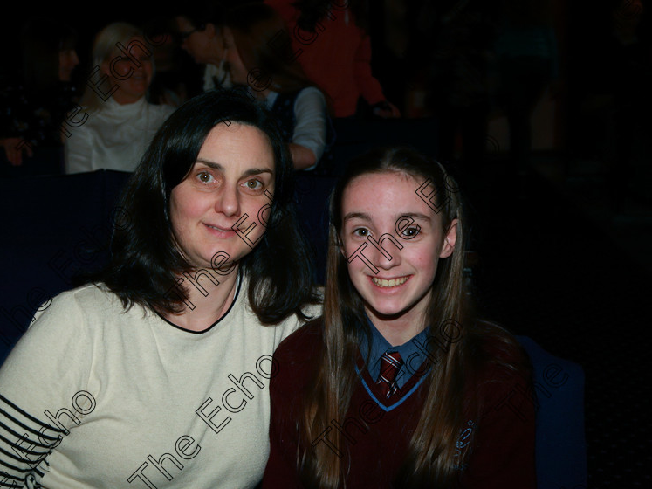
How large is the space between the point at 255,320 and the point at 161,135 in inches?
16.8

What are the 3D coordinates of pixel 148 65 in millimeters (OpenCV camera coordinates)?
(-819, -825, 3197)

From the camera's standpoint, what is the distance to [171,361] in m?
1.31

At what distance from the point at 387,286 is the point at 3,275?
1.07 meters

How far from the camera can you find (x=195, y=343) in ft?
4.39

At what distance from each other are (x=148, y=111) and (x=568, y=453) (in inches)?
97.1

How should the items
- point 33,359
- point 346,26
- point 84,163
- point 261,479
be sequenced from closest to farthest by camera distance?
point 33,359 < point 261,479 < point 84,163 < point 346,26

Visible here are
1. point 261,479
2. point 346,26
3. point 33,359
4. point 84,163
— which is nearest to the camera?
point 33,359

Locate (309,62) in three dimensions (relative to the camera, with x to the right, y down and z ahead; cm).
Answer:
(-8, -93, 353)

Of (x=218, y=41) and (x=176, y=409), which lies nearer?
(x=176, y=409)

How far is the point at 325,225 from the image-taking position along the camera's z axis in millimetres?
1937

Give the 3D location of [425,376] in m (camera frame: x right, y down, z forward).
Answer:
(0.19, 0.26, 1.36)

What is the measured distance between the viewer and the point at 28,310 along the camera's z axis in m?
1.88

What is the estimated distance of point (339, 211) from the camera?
1.50m

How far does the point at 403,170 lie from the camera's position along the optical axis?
1.41 m

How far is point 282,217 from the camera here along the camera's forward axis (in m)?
1.61

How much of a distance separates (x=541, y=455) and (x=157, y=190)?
910 millimetres

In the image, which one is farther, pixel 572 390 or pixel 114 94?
pixel 114 94

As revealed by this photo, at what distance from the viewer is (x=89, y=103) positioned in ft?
10.4

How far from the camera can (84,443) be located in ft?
4.23

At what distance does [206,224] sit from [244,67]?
1.57 m

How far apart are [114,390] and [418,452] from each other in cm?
57

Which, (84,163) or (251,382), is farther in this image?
(84,163)
